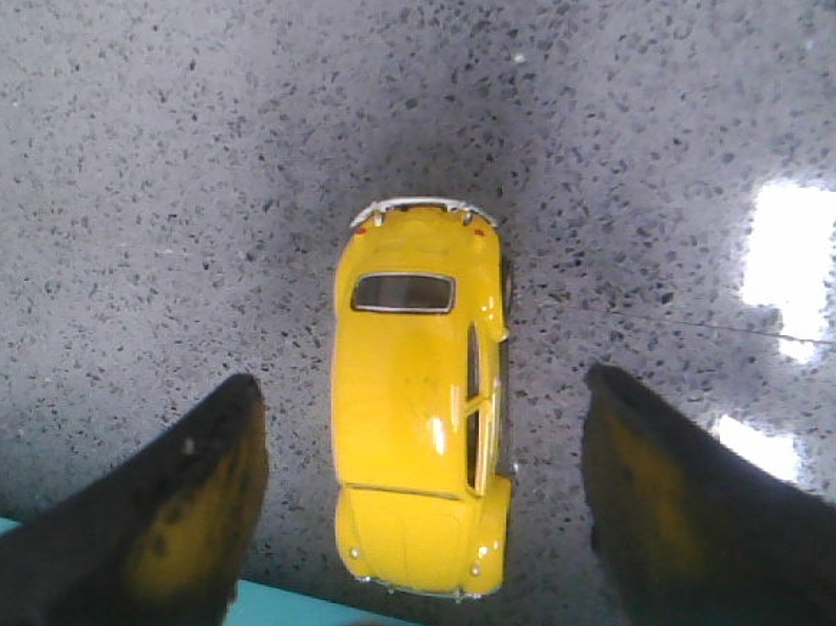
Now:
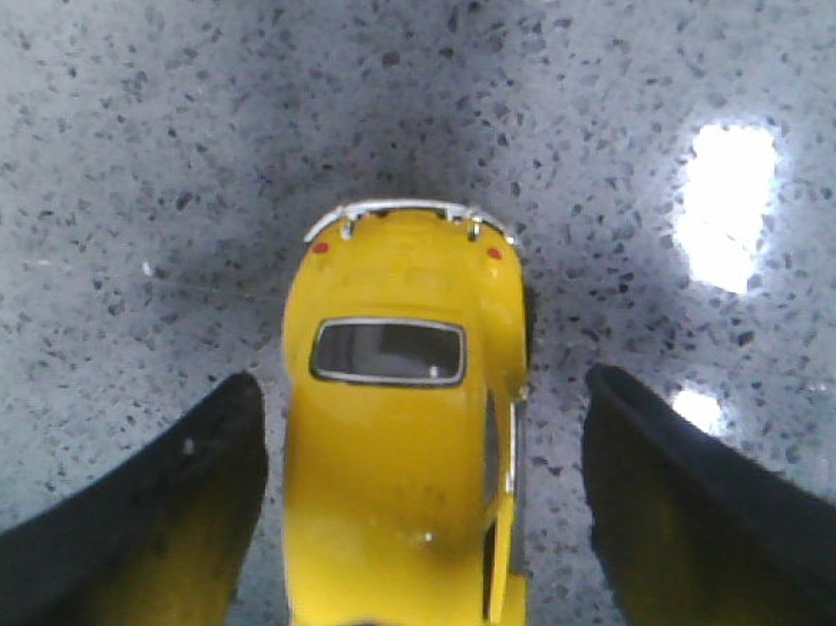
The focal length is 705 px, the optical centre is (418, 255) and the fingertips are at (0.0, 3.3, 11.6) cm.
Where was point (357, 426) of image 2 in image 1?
[381, 339]
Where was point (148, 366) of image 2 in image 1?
[239, 325]
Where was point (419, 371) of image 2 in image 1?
[422, 304]
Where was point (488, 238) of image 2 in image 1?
[476, 223]
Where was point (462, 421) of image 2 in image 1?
[450, 337]
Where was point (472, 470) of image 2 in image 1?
[457, 369]
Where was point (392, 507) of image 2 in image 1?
[401, 391]
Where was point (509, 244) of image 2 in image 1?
[492, 227]
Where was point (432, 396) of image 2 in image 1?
[430, 319]
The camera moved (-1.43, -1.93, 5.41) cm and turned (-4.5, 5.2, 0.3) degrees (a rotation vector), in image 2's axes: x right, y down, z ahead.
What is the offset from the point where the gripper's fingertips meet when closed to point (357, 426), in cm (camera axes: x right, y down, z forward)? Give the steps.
Match in image 1: (381, 339)
Lens distortion: small
Without the rotation = (381, 339) rotated by (4.5, -5.2, -0.3) degrees = (317, 284)
Shift in y = 284 − 426 = -142 px
Pixels from centre = 284 − 255 = 29 px
Depth = (focal length × move down − pixels from centre × move ahead) / shift = (705 × (-1.93) − 29 × 5.41) / (-142) = (-1360.65 − 156.89) / (-142) = -1517.54 / (-142) = 10.7 cm
Right of the camera = (x − centre x) × depth / focal length = (357 − 418) × 10.7 / 705 = -0.9 cm
Down from the camera = (y − centre y) × depth / focal length = (426 − 255) × 10.7 / 705 = 2.6 cm
From the fingertips = (right, down, depth) − fingertips = (-0.9, 2.6, 10.7) − (0.0, 3.3, 11.6) = (-0.9, -0.7, -0.9) cm
Between the fingers? yes
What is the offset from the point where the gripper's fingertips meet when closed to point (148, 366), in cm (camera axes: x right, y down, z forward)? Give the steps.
Match in image 1: (239, 325)
Lens distortion: small
Without the rotation = (239, 325) rotated by (4.5, -5.2, -0.3) degrees = (170, 272)
Shift in y = 272 − 366 = -94 px
Pixels from centre = 272 − 255 = 17 px
Depth = (focal length × move down − pixels from centre × move ahead) / shift = (705 × (-1.93) − 17 × 5.41) / (-94) = (-1360.65 − 91.97) / (-94) = -1452.62 / (-94) = 15.5 cm
Right of the camera = (x − centre x) × depth / focal length = (148 − 418) × 15.5 / 705 = -5.9 cm
Down from the camera = (y − centre y) × depth / focal length = (366 − 255) × 15.5 / 705 = 2.4 cm
From the fingertips = (right, down, depth) − fingertips = (-5.9, 2.4, 15.5) − (0.0, 3.3, 11.6) = (-5.9, -0.9, 3.9) cm
Between the fingers? no
